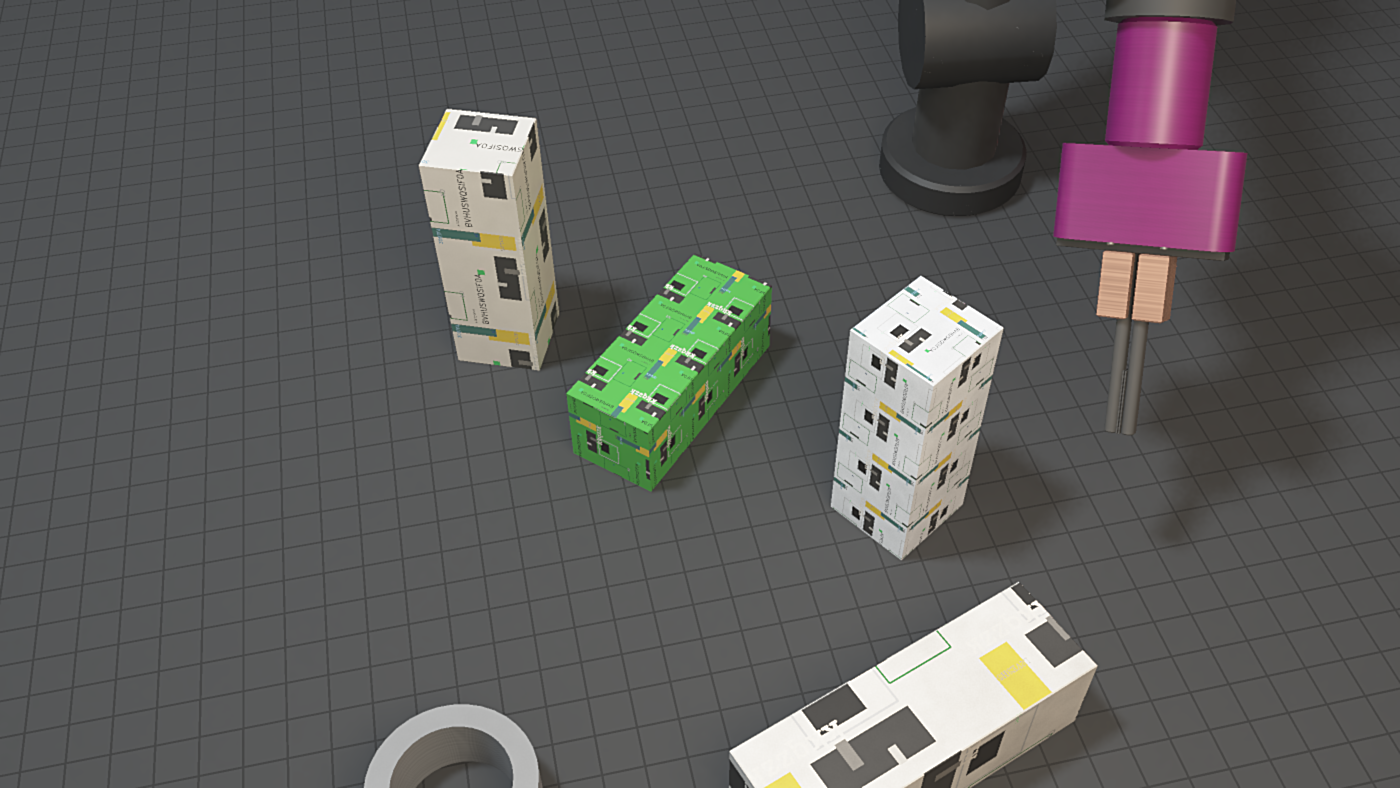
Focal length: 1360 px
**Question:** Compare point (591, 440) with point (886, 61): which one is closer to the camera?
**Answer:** Point (591, 440).

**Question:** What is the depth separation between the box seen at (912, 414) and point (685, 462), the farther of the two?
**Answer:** 0.173 meters.

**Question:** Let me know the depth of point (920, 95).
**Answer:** 1.223 meters.

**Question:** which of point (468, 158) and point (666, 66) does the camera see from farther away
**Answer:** Point (666, 66).

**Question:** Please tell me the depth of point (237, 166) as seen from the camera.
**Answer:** 1.304 meters.

